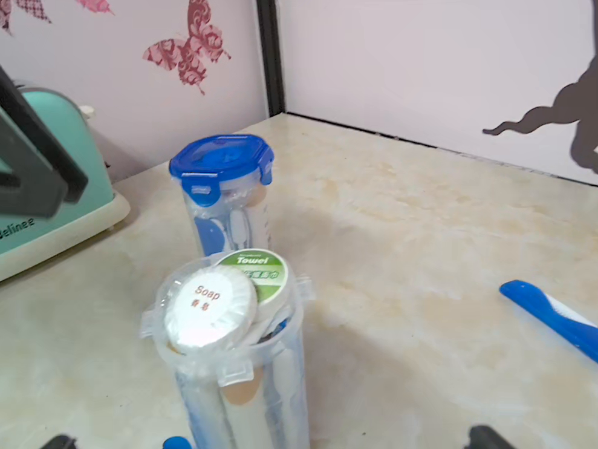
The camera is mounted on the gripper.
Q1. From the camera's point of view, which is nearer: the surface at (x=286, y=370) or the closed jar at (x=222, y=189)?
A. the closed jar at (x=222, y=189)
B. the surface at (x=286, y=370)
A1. B

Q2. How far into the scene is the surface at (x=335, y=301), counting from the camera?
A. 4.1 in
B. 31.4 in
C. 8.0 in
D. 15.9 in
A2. D

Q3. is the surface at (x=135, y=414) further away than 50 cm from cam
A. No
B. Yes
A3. A

